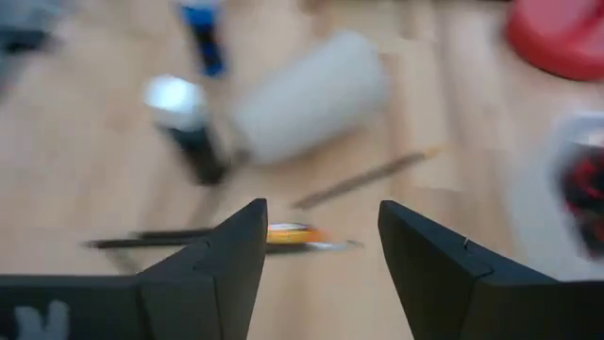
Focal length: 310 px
<question>i need the depth for the spot at pixel x=124, y=157
In mm, please. No need to be exact. Digits only.</question>
<answer>281</answer>
<question>Could you work out the distance between the spot at pixel x=124, y=157 and the spot at pixel x=233, y=272 in mm? No need to be exact. Digits only.</question>
<answer>261</answer>
<question>Compute the depth of the spot at pixel x=599, y=139 in camera coordinates. In mm, please. No need to be exact. Digits only.</question>
<answer>303</answer>
<question>How far off is the spot at pixel x=417, y=101 from whoever took this picture in mm? No need to be exact. Digits only.</question>
<answer>325</answer>
<question>Please report the distance between the lens and the spot at pixel x=41, y=21. In mm, please. No need to be exact. Digits only.</question>
<answer>367</answer>
<question>In three-dimensional space, how far apart are the spot at pixel x=41, y=21 and the spot at pixel x=599, y=139 in mm? No need to be exact. Digits only.</question>
<answer>634</answer>
